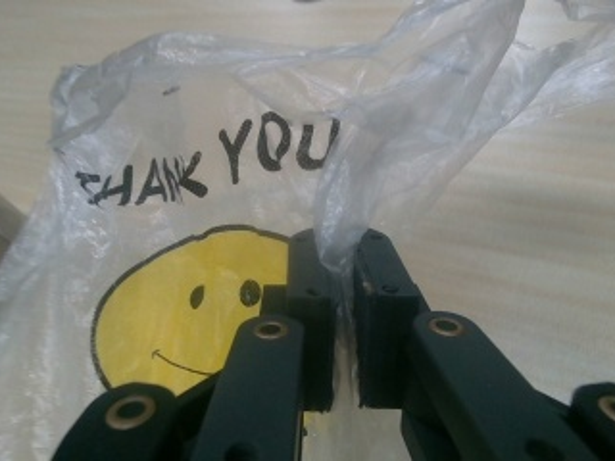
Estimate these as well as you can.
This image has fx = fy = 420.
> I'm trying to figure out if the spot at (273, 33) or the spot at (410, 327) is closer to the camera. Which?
The spot at (410, 327), it seems.
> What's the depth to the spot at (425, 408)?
Close to 7.5 centimetres.
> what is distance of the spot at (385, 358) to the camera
Maybe 8.3 centimetres.
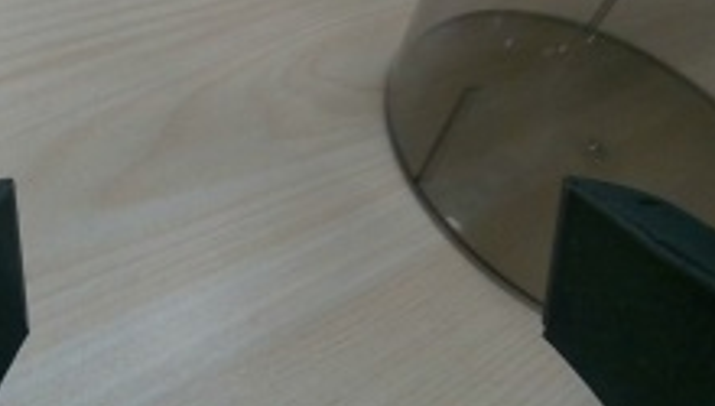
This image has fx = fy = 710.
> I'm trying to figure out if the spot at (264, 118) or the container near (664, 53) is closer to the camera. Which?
The container near (664, 53), it seems.
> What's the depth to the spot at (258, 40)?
Close to 23.2 centimetres.
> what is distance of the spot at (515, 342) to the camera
Maybe 19.4 centimetres.
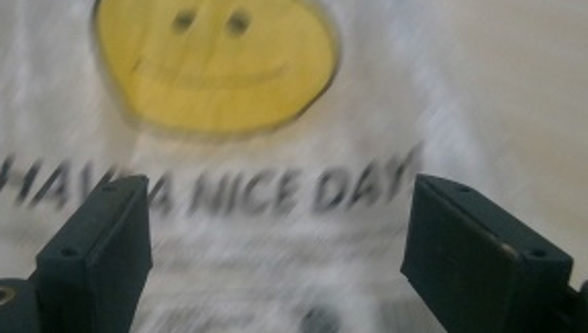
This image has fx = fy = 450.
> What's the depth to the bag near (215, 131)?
Close to 15.9 centimetres.
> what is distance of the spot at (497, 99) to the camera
Maybe 18.3 centimetres.
